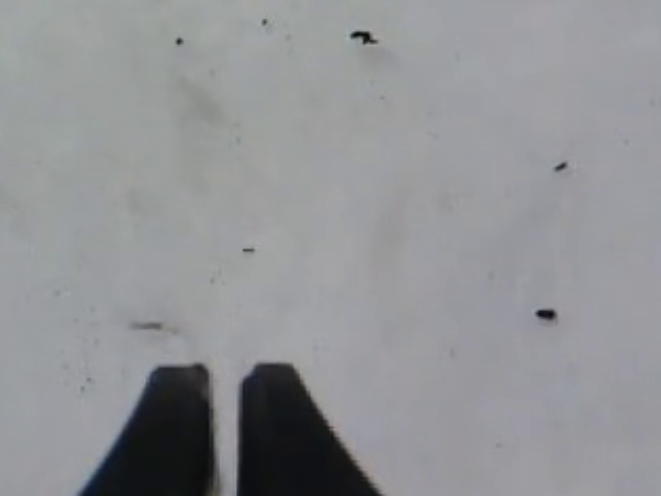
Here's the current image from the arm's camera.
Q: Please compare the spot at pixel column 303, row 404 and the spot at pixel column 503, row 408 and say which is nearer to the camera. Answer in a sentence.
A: The spot at pixel column 303, row 404 is nearer the lens.
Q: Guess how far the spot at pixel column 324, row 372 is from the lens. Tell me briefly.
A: 26.1cm, roughly.
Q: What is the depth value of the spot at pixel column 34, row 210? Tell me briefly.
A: Around 30.8cm.
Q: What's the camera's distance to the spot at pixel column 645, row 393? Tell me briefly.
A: Around 24.6cm.
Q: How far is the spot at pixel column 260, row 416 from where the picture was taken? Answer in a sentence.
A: Its depth is about 10.4cm.
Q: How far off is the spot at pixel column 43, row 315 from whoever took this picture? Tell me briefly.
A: About 28.4cm from the camera.
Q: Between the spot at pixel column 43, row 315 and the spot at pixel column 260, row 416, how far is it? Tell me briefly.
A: ~19.4cm
